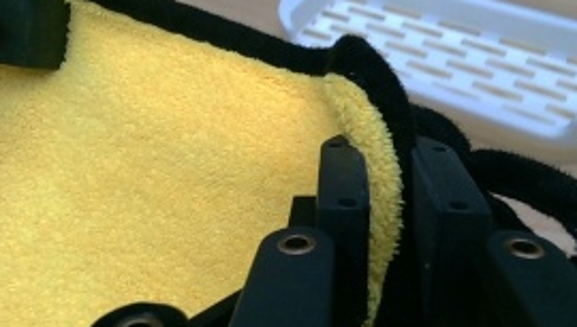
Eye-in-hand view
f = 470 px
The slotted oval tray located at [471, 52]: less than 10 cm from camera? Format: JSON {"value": false}
